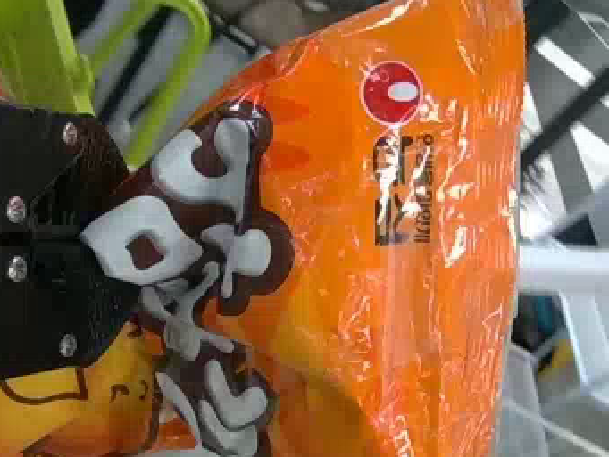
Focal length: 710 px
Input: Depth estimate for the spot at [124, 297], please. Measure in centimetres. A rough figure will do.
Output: 15 centimetres
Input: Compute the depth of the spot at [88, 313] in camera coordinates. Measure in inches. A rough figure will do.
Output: 6 inches
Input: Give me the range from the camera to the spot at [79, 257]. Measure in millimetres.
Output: 139 millimetres
